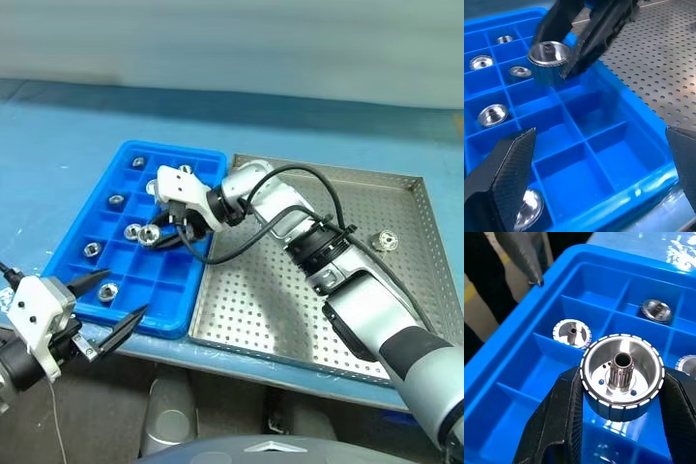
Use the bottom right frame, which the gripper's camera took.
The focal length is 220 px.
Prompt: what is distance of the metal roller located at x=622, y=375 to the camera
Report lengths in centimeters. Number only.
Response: 8.6

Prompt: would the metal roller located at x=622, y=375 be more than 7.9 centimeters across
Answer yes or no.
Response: No.

